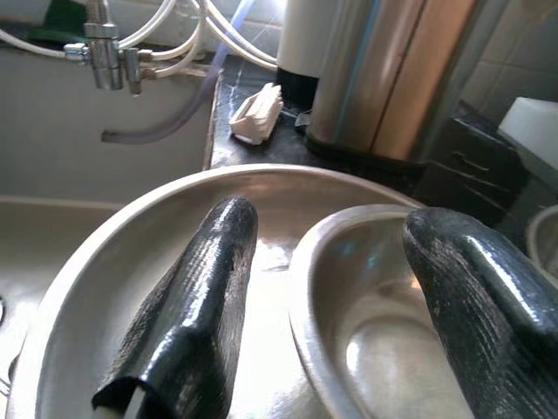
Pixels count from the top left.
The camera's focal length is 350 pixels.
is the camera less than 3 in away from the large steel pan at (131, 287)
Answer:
No.
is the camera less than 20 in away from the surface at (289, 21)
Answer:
Yes.
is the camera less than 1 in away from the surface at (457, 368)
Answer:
No.
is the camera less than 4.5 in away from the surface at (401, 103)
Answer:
No.
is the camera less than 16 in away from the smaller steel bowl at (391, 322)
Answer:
Yes.
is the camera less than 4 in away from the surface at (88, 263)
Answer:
No.
